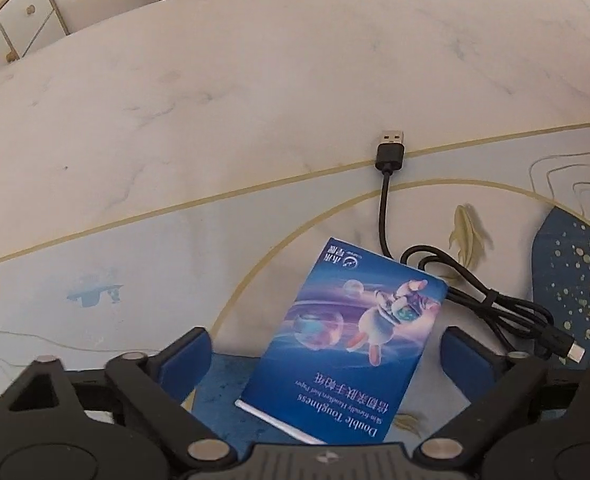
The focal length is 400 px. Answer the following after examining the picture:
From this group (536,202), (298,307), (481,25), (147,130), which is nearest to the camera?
(298,307)

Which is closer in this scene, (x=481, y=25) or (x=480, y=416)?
(x=480, y=416)

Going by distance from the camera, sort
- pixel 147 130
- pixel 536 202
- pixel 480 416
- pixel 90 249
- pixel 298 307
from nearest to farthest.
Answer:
pixel 480 416 < pixel 298 307 < pixel 536 202 < pixel 90 249 < pixel 147 130

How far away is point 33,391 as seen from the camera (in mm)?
77

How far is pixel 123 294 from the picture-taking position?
0.19 meters

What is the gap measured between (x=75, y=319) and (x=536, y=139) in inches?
11.27

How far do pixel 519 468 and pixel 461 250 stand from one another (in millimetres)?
140

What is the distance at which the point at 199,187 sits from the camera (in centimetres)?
21.8

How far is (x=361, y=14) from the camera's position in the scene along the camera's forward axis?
299 millimetres

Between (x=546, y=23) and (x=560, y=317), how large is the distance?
0.30 m

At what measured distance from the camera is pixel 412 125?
0.732ft

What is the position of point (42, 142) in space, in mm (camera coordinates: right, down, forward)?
(-208, -79, 271)

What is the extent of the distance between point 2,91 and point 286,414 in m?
0.46

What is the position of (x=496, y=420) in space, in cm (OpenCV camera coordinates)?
(3.8, 3.5, 6.4)

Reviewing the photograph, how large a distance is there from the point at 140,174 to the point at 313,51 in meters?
0.15

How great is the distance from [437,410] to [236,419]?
8.2 centimetres

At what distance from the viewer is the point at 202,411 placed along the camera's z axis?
0.509 feet

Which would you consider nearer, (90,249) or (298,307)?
(298,307)

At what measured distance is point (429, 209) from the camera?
0.19 meters

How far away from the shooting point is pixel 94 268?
200mm

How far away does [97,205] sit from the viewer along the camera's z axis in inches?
8.80

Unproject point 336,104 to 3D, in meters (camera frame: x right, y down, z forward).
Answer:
(0.025, -0.085, 0.239)

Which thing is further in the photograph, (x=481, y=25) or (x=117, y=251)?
(x=481, y=25)
